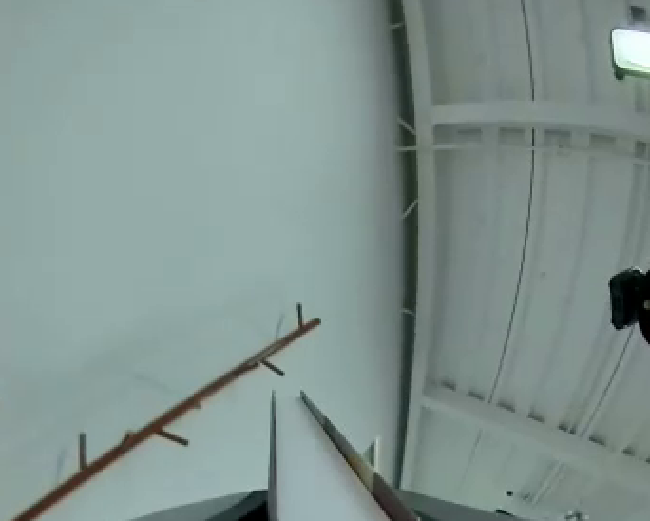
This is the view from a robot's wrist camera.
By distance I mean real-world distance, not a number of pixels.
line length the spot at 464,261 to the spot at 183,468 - 1.976 metres
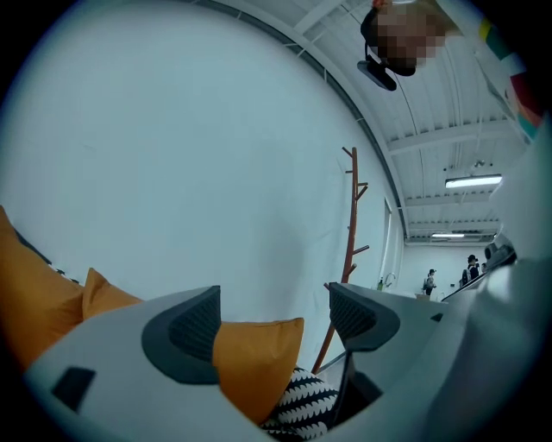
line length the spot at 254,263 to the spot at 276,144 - 0.504 metres
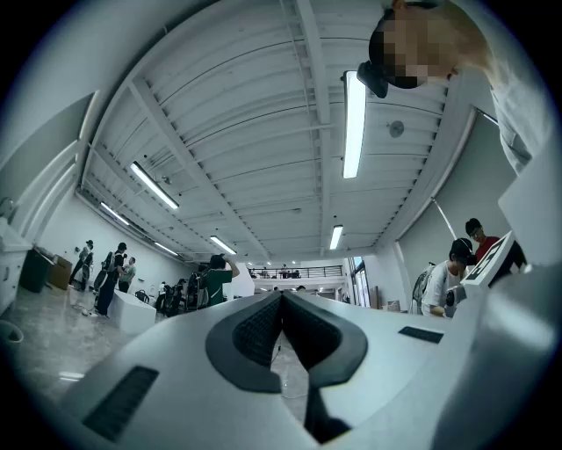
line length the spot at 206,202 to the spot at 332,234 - 2.769 metres
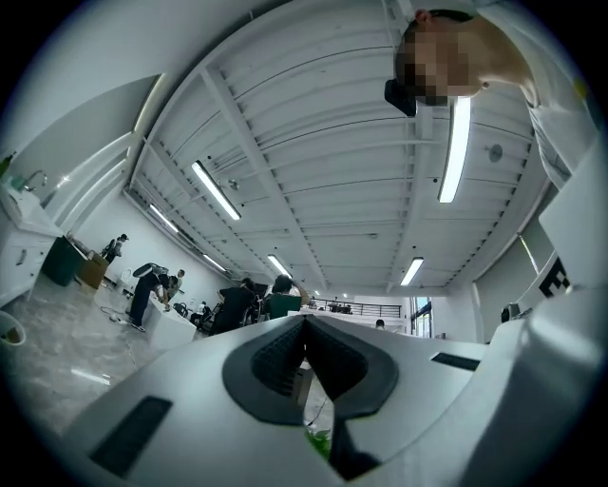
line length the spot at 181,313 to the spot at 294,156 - 4.798 metres
